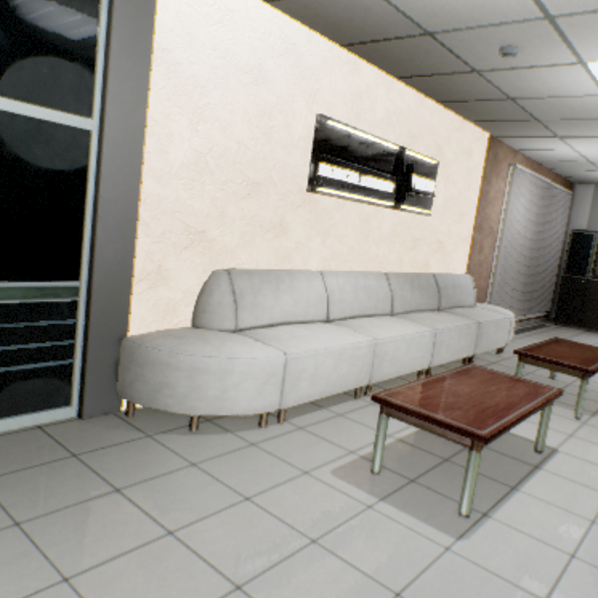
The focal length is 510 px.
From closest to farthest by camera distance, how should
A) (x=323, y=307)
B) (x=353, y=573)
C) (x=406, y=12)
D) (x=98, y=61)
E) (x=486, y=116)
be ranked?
(x=353, y=573) → (x=98, y=61) → (x=406, y=12) → (x=323, y=307) → (x=486, y=116)

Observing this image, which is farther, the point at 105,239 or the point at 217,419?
the point at 217,419

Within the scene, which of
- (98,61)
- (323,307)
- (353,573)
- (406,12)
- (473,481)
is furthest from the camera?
(323,307)

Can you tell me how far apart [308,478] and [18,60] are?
3056 millimetres

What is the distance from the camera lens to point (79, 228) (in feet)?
11.7

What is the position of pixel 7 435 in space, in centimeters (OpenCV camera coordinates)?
(-184, 86, 341)

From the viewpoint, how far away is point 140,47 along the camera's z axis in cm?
350

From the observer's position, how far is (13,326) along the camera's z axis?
3.38m

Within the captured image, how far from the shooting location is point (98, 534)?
252cm

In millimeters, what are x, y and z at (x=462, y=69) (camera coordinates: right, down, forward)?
(1651, -2303, 5000)

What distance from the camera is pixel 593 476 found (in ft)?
12.2

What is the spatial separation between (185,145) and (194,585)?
2956 mm

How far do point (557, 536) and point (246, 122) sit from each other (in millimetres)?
3717

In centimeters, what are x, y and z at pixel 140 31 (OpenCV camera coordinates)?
(-105, -180, 348)

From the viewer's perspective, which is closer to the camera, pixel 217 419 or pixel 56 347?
pixel 56 347

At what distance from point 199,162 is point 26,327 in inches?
67.1

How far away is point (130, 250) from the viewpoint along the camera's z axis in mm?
3755

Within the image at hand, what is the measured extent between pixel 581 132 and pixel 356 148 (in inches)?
142

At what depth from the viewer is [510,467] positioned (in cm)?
372

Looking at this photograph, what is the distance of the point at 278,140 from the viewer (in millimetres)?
4604

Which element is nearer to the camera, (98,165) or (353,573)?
(353,573)

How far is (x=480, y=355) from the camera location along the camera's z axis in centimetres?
736

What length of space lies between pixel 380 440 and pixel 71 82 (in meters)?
3.03
